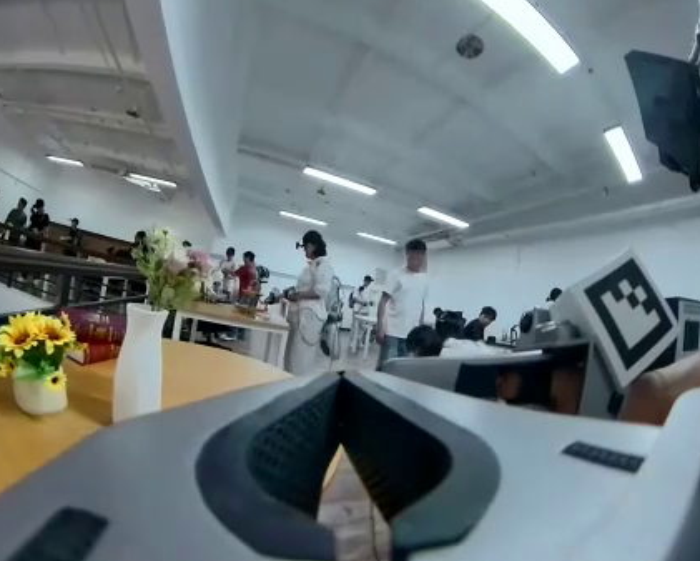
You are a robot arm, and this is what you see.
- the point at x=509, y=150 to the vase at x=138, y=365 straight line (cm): 462
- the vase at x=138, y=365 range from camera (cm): 33
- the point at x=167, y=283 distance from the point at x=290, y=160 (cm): 432
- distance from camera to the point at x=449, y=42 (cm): 175
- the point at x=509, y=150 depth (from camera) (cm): 326
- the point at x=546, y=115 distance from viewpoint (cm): 237
